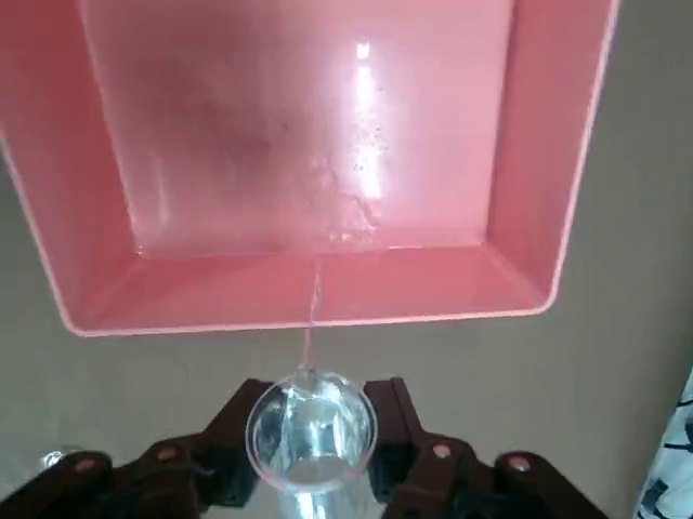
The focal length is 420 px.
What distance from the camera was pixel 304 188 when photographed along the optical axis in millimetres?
339

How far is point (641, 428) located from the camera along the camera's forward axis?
49.5cm

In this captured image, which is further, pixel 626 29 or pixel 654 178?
pixel 654 178

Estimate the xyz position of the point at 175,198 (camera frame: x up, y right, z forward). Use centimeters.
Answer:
(5.3, -13.9, 33.4)

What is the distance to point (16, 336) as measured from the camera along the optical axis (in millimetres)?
379

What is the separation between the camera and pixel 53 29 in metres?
0.25

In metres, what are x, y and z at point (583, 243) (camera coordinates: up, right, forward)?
(0.019, 0.215, 0.383)

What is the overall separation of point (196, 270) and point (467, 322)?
0.838ft

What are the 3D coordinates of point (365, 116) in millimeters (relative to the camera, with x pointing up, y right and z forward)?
(113, 12, 319)

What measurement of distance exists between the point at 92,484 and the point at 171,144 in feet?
0.92

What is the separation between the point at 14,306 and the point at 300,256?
258 millimetres

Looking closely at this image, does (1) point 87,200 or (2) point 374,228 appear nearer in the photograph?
(1) point 87,200

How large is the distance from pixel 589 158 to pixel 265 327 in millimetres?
297

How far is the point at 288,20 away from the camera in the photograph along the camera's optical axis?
0.943 feet

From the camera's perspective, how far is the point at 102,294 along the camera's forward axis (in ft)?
0.96

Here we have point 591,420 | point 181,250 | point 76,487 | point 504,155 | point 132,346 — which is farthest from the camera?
point 591,420

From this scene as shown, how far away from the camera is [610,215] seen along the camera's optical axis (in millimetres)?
374

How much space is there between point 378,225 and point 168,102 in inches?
7.34

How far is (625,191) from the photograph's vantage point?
0.36 m

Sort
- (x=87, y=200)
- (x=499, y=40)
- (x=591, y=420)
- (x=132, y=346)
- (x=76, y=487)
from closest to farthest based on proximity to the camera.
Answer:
(x=76, y=487) < (x=87, y=200) < (x=499, y=40) < (x=132, y=346) < (x=591, y=420)

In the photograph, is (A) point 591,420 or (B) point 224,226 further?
(A) point 591,420

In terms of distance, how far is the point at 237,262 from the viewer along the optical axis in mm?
350
